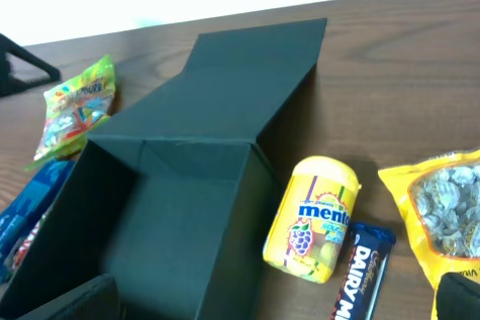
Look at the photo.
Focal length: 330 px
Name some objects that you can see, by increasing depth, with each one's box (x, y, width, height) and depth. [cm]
yellow mentos container: [263, 156, 97, 127], 23.7 cm
yellow candy bag: [27, 56, 88, 113], 48.5 cm

